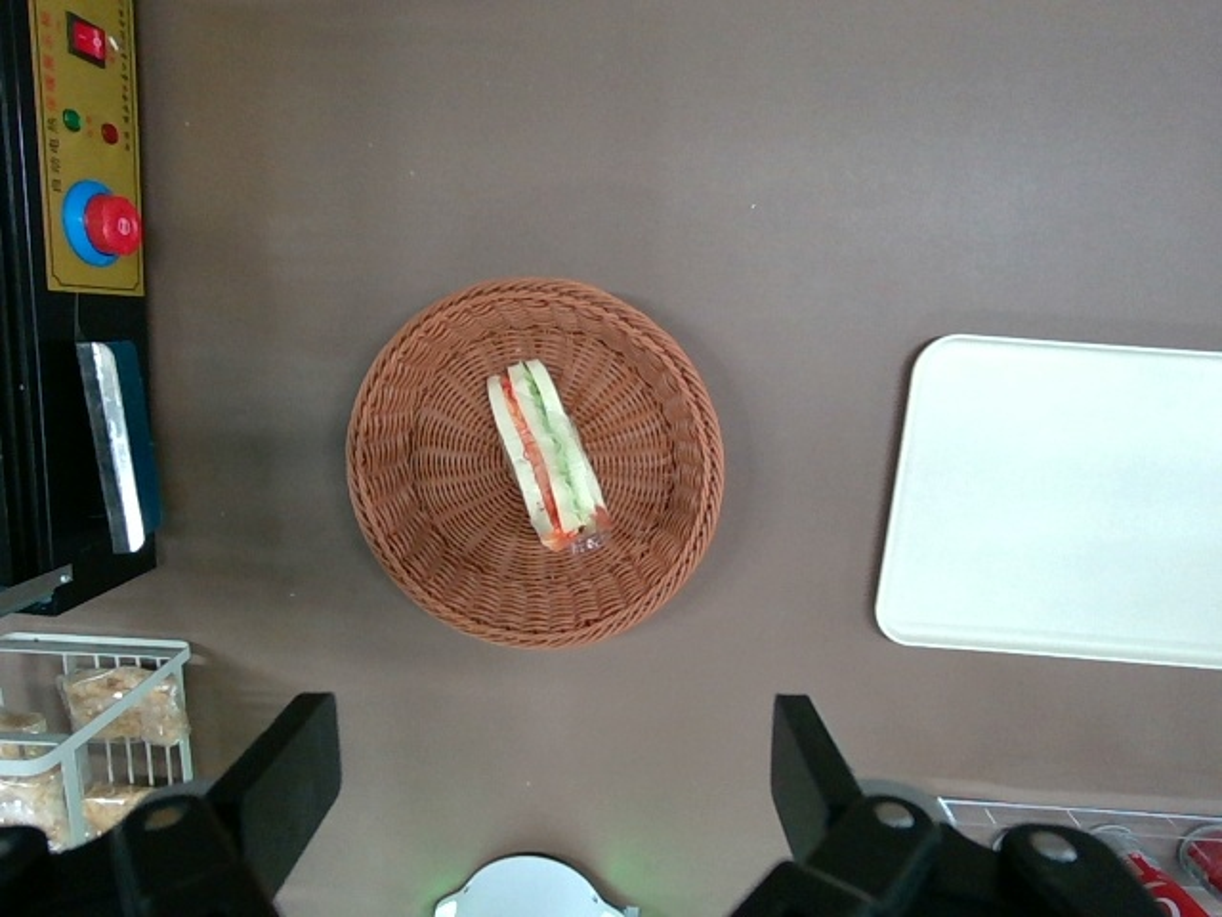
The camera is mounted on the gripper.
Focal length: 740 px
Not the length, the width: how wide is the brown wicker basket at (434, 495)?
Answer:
Best guess: 29 cm.
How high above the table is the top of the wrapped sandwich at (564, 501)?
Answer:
Its top is 13 cm up.
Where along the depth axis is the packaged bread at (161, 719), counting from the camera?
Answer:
I'd say 66 cm.
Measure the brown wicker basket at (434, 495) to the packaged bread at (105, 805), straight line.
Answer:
I'd say 43 cm.
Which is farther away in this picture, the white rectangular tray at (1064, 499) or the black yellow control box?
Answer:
The white rectangular tray is further.
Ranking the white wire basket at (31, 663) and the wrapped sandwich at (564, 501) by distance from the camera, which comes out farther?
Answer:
The white wire basket is further away.
